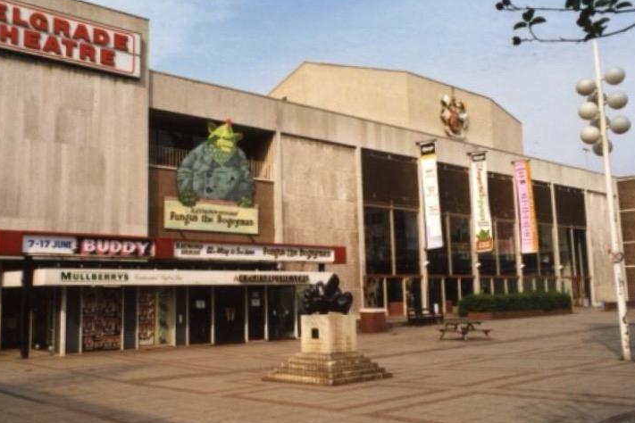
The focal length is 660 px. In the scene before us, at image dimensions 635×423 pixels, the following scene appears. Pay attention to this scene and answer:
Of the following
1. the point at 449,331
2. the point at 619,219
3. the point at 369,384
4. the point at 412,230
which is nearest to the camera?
the point at 369,384

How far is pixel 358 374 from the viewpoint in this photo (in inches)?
570

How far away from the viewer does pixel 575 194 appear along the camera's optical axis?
191 feet

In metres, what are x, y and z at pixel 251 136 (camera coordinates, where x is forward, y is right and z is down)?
(34.90, -3.52, -4.01)

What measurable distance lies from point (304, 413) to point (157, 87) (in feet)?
73.5

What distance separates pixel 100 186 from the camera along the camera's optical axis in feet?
87.6

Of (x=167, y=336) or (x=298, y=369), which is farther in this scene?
(x=167, y=336)

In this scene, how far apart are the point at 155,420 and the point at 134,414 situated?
30.2 inches

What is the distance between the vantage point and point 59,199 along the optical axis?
25.5 m

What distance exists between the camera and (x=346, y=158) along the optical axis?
126 feet

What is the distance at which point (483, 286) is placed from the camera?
46.6 meters

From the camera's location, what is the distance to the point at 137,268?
25.3 metres

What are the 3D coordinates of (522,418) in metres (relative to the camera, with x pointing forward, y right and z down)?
(9.63, 3.01, 3.03)

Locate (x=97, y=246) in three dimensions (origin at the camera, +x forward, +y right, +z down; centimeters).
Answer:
(2279, -766, 123)

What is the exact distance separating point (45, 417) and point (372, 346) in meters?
15.3

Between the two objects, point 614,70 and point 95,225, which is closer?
point 614,70

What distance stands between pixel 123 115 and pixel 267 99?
28.8 ft

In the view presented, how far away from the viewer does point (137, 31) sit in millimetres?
28886

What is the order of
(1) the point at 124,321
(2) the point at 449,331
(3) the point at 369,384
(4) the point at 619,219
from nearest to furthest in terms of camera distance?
1. (3) the point at 369,384
2. (1) the point at 124,321
3. (2) the point at 449,331
4. (4) the point at 619,219

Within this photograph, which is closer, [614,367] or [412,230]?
[614,367]

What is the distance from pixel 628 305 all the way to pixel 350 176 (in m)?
30.7

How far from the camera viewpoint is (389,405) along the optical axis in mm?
11088

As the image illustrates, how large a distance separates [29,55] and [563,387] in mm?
22473
